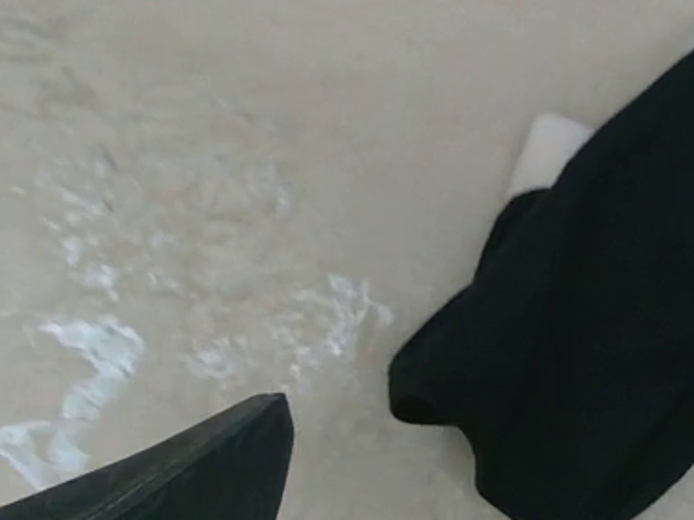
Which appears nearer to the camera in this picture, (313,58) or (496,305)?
(496,305)

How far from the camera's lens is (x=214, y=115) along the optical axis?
31.3cm

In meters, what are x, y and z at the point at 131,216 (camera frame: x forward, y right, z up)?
(0.309, -0.074, 0.016)

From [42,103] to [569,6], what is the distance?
0.20 m

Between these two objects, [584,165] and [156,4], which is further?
[156,4]

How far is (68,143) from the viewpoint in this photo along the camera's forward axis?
31.4 centimetres

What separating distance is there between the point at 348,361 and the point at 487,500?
0.07 meters

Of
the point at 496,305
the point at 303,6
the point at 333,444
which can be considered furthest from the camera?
the point at 303,6

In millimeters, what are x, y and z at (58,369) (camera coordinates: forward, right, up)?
(303, -94, -36)

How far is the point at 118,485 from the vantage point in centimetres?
10.1

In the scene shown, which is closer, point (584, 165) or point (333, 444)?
point (584, 165)

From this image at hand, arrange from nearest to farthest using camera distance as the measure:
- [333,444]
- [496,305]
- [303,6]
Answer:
[496,305] < [333,444] < [303,6]

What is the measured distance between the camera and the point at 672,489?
11.35 inches

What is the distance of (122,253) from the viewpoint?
12.11 inches

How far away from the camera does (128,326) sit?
304 millimetres

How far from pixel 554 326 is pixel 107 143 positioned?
0.17 m

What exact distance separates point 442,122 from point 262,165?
0.07 meters

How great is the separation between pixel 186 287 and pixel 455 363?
0.11 metres

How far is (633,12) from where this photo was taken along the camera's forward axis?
1.029 ft

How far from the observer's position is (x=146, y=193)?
310 millimetres

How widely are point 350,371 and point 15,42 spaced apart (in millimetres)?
170

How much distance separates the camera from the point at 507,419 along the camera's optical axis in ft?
0.82

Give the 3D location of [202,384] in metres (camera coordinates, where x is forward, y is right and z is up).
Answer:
(0.301, -0.047, -0.043)
